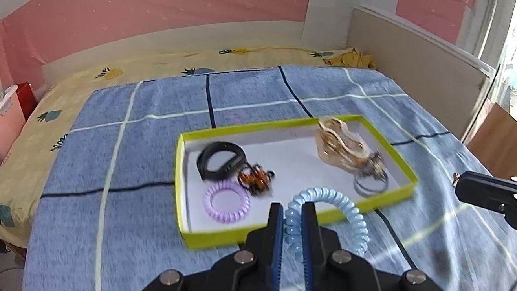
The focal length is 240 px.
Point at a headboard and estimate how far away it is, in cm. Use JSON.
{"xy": [412, 54], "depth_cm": 95.6}
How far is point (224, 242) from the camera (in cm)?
21.1
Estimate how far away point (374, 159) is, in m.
0.33
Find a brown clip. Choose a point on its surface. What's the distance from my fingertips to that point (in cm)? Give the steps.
Where the fingertips would meet: at (290, 210), depth ~ 13.1 cm
Brown clip: at (257, 180), depth ~ 26.1 cm
Forward = object depth - fingertip depth = 26.1 - 13.1 = 13.0 cm
Right of the fingertips ~ -3.6 cm
Down from the fingertips ~ 0.1 cm
Total distance = sqrt(forward**2 + right**2 + down**2) = sqrt(13.0**2 + (-3.6)**2 + 0.1**2) = 13.5 cm
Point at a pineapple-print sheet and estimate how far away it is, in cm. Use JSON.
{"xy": [98, 78], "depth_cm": 97.5}
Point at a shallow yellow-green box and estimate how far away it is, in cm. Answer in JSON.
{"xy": [396, 154], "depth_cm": 31.1}
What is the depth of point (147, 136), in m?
0.32
